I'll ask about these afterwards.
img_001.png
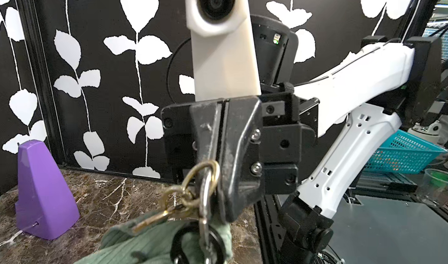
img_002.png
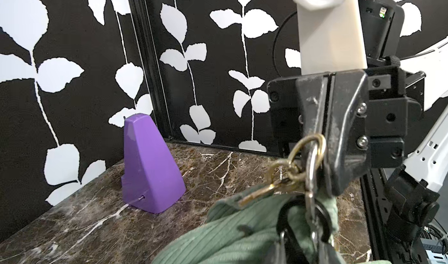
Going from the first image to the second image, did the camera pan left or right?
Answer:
left
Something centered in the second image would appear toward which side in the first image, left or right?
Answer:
left
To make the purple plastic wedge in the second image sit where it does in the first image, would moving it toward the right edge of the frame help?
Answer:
no
